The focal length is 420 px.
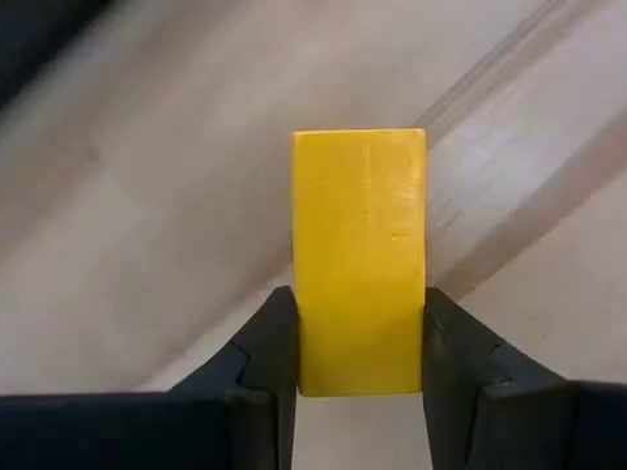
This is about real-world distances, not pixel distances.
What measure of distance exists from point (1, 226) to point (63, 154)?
0.104 ft

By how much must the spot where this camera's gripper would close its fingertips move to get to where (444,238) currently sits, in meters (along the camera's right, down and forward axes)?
(0.032, -0.019, 0.023)

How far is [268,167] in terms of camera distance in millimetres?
132

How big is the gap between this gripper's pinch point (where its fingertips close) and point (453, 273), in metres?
0.043

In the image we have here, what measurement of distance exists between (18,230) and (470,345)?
0.457 feet

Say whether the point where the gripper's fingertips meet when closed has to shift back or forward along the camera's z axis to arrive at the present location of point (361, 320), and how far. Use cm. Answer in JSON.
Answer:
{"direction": "back", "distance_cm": 2.0}

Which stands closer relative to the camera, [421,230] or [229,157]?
[421,230]

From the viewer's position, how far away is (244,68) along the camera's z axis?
0.129 m

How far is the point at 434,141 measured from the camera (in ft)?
0.426

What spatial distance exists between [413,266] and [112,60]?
0.362ft

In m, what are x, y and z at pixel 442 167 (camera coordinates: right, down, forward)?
(0.040, -0.021, 0.131)

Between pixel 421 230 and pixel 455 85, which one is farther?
pixel 455 85

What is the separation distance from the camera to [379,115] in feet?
0.425

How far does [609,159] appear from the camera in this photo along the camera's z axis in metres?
0.129

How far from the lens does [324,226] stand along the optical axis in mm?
89

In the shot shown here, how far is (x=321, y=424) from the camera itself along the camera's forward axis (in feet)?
0.459

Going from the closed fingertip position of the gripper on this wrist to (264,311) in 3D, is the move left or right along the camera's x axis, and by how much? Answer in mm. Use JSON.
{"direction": "left", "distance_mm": 20}

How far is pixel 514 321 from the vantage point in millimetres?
135

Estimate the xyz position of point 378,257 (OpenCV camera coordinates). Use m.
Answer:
(0.013, 0.005, 0.088)

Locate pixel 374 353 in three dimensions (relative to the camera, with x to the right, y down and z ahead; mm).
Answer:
(13, 25, 90)

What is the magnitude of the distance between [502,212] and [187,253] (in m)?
0.100

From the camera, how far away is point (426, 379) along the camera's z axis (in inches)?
2.76

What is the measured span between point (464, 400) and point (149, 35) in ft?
0.428

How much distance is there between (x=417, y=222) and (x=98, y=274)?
10.5cm

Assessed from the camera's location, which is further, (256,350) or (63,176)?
(63,176)
